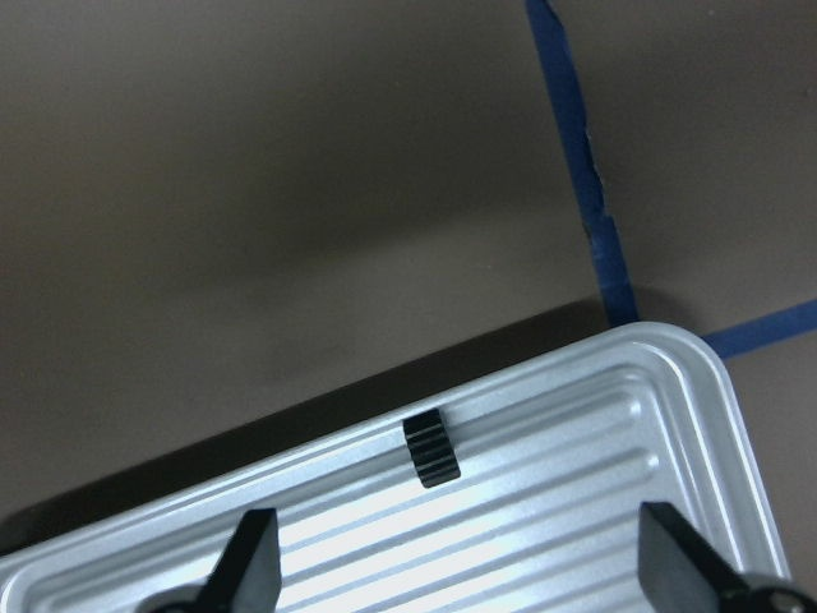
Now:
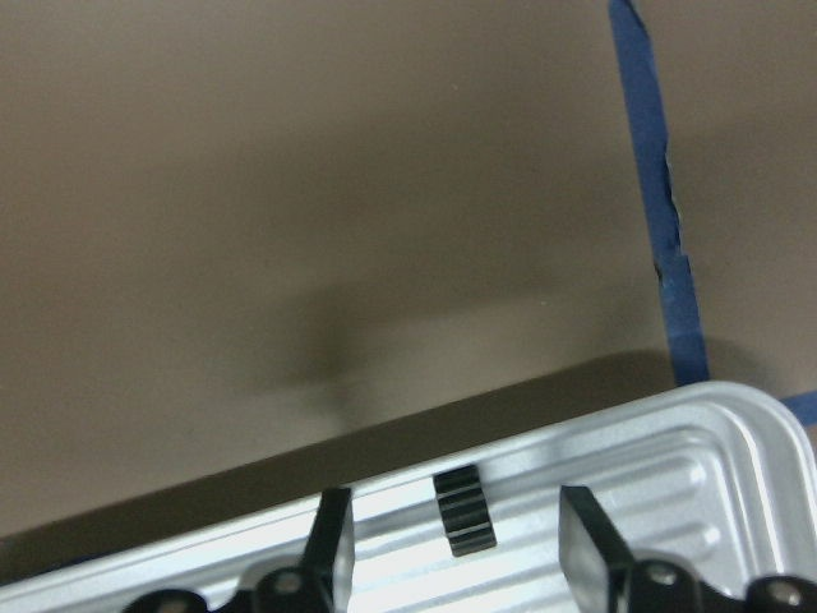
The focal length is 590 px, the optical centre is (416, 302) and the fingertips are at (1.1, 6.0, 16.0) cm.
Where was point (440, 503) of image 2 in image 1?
[409, 443]
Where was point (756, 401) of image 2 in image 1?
[678, 338]
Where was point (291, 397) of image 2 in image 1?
[276, 364]
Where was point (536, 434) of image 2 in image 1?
[490, 379]
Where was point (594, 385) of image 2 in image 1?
[540, 334]
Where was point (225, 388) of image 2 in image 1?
[218, 361]
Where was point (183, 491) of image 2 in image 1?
[190, 451]
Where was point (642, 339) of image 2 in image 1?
[579, 291]
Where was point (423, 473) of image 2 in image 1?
[394, 420]
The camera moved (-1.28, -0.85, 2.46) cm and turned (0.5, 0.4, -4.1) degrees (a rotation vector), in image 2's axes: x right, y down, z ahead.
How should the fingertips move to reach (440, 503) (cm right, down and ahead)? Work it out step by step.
In image 1: (409, 443)
Lens distortion: small
Without the rotation = (409, 443) rotated by (-0.5, -0.4, 4.1) degrees = (395, 447)
Disparity in y = 447 − 503 = -56 px
Pixels from centre = 447 − 302 = 145 px
Depth = (focal length × move down − pixels from centre × move ahead) ÷ disparity = (590 × (-0.85) − 145 × 2.46) ÷ (-56) = (-501.5 − 356.7) ÷ (-56) = -858.2 ÷ (-56) = 15.3 cm
Right of the camera = (x − centre x) × depth ÷ focal length = (440 − 416) × 15.3 ÷ 590 = 0.6 cm
Down from the camera = (y − centre y) × depth ÷ focal length = (503 − 302) × 15.3 ÷ 590 = 5.2 cm
Offset = (right, down, depth) − fingertips = (0.6, 5.2, 15.3) − (1.1, 6.0, 16.0) = (-0.5, -0.8, -0.7) cm
Would the fingertips close on that exact spot? yes
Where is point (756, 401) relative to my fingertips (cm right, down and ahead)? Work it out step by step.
In image 1: (678, 338)
Lens distortion: small
Without the rotation = (678, 338) rotated by (-0.5, -0.4, 4.1) degrees = (670, 362)
Disparity in x = 670 − 756 = -86 px
Pixels from centre = 670 − 416 = 254 px
Depth = (focal length × move right − pixels from centre × move ahead) ÷ disparity = (590 × (-1.28) − 254 × 2.46) ÷ (-86) = (-755.2 − 624.84) ÷ (-86) = -1380.04 ÷ (-86) = 16.0 cm
Right of the camera = (x − centre x) × depth ÷ focal length = (756 − 416) × 16.0 ÷ 590 = 9.2 cm
Down from the camera = (y − centre y) × depth ÷ focal length = (401 − 302) × 16.0 ÷ 590 = 2.7 cm
Offset = (right, down, depth) − fingertips = (9.2, 2.7, 16.0) − (1.1, 6.0, 16.0) = (8.1, -3.3, 0.0) cm
Would the fingertips close on that exact spot? no
